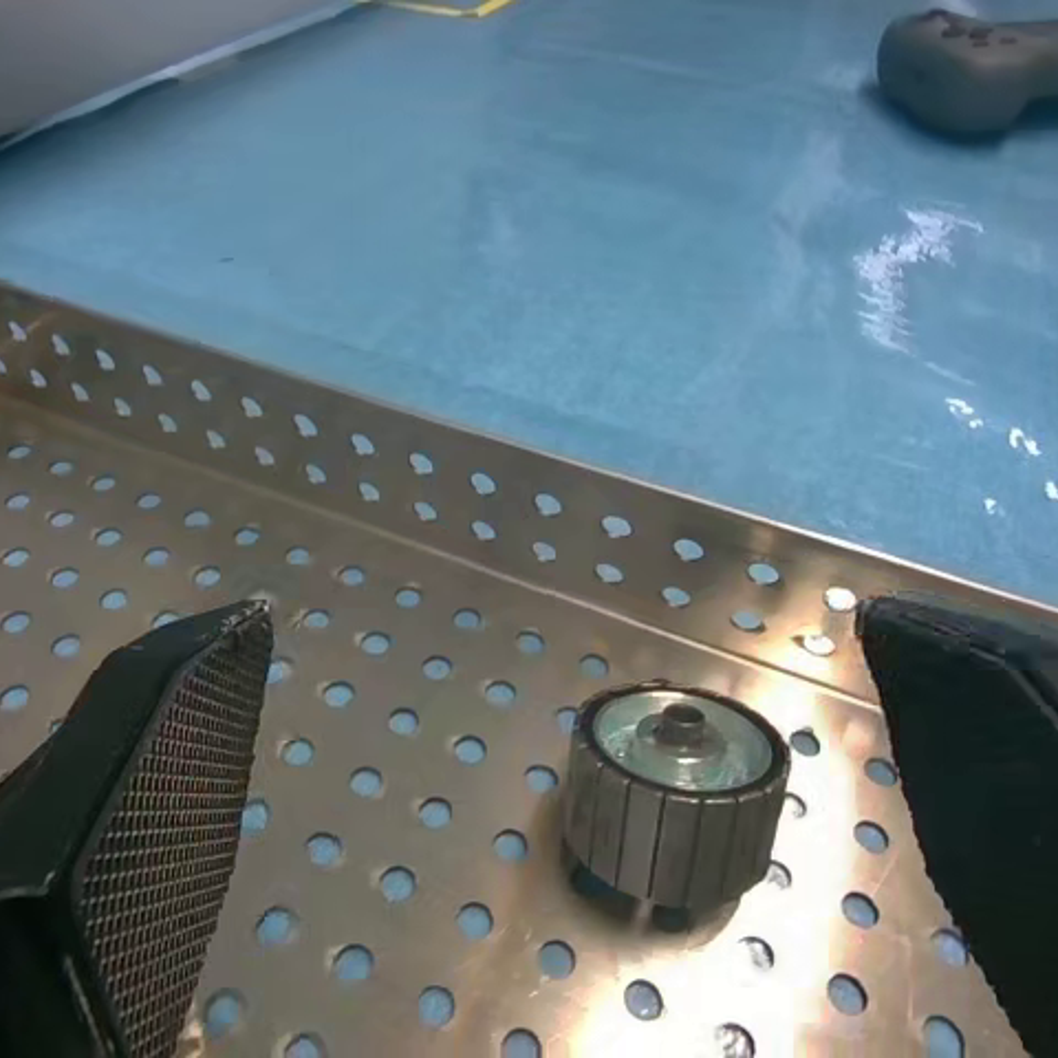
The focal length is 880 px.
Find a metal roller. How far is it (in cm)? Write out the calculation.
Position in the image: (675, 792)
Edge pixels: (649, 900), (694, 689)
Apparent size = √((694 - 649)² + (900 - 689)²) = 216 px
Actual size ≈ 3.8 cm
Depth = focal length × actual size / apparent size = 880 × 3.8 / 216 = 15.5 cm
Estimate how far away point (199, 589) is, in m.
0.215
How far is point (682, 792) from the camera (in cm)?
14.2
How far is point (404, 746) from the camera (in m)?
0.183
